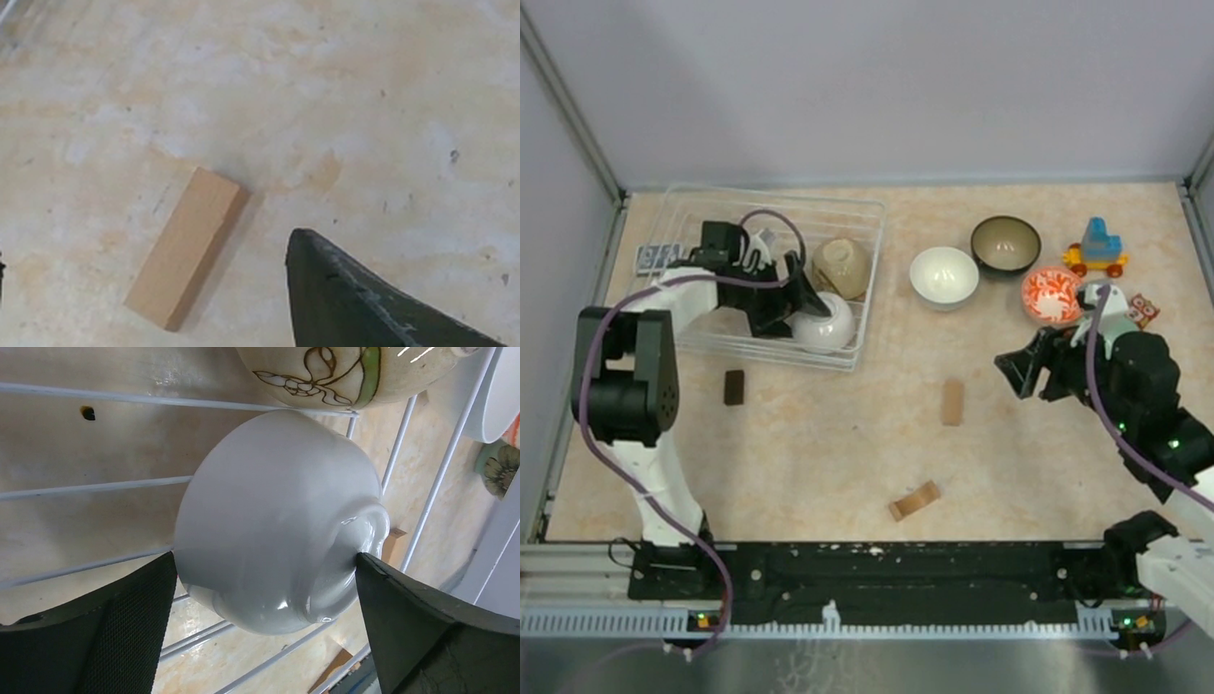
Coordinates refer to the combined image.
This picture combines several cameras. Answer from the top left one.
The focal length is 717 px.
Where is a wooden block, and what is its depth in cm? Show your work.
Location: (183, 245)
Opposite edges: (149, 320), (226, 178)
Apparent size = √((226 − 149)² + (320 − 178)²) = 162 px
Actual size ≈ 7.5 cm
Distance = focal length × actual size ÷ apparent size = 717 × 7.5 ÷ 162 = 33.2 cm
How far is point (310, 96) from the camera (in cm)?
35.1
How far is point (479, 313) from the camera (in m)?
0.290
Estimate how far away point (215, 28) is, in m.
0.384
